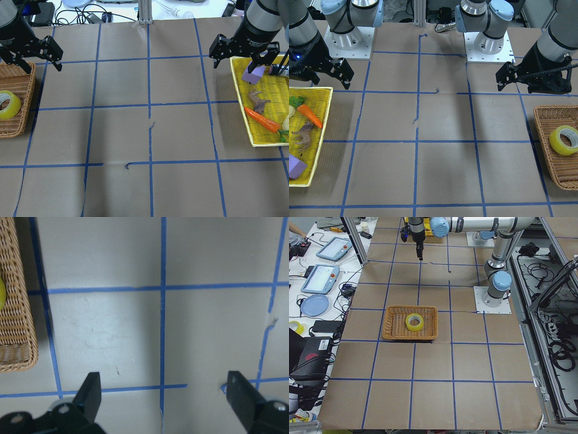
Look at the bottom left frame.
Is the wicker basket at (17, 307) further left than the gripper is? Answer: yes
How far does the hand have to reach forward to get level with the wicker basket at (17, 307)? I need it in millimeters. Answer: 241mm along the approach axis.
